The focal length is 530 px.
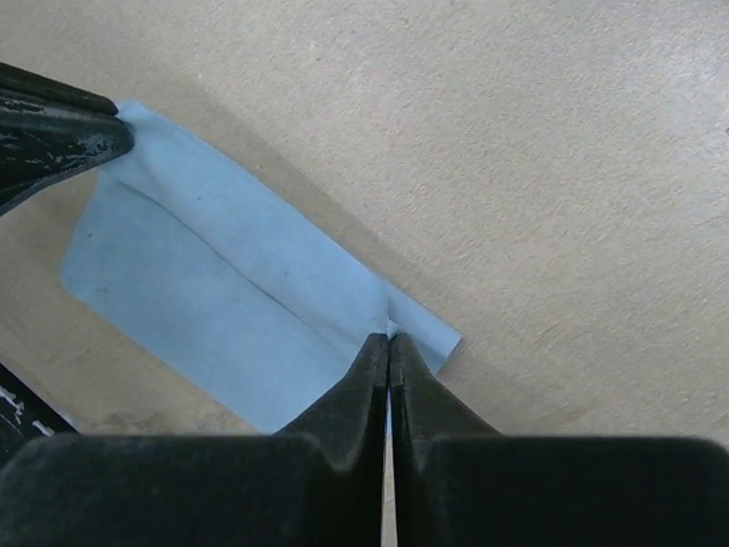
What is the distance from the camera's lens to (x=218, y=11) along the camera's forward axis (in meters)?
0.176

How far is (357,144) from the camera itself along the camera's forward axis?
0.558 feet

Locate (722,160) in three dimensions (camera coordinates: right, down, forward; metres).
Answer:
(0.103, -0.033, 0.145)

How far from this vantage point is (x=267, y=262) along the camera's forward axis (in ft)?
0.564

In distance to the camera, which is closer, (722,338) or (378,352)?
(378,352)

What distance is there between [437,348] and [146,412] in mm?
114

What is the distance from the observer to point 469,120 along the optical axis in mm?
161

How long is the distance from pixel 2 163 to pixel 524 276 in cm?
14.9

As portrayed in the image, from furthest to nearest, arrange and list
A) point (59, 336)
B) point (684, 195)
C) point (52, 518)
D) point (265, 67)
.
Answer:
point (59, 336) → point (265, 67) → point (684, 195) → point (52, 518)

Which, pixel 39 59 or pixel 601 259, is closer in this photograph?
pixel 601 259

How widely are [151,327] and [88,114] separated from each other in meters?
0.078

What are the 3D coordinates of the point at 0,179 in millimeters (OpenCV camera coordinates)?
(-98, -25, 146)

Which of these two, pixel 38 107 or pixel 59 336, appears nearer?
pixel 38 107

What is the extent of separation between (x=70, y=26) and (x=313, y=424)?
180mm

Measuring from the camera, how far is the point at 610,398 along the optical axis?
0.159m

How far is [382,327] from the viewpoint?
0.536 ft

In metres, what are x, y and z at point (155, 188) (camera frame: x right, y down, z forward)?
(-0.068, -0.028, 0.176)

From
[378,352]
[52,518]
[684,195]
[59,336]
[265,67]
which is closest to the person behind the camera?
[52,518]

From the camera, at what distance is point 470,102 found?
160 mm

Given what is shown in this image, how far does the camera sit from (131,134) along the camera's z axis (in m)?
0.165

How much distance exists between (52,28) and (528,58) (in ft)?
0.537

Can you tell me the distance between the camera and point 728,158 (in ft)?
0.475

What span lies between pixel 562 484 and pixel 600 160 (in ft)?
0.468
